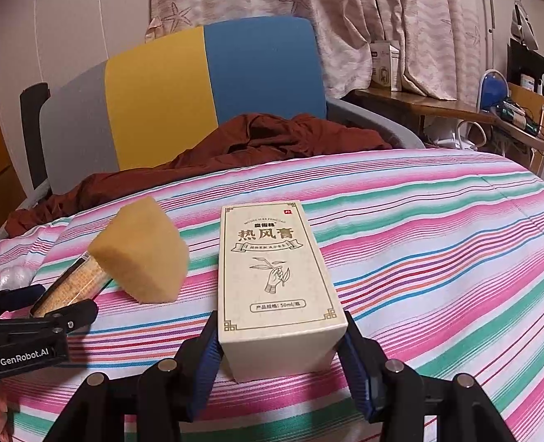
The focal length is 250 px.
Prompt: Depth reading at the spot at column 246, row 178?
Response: Approximately 31.1 cm

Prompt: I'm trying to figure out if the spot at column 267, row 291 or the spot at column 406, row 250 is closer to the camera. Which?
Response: The spot at column 267, row 291

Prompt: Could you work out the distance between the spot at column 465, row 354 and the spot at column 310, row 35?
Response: Approximately 97.6 cm

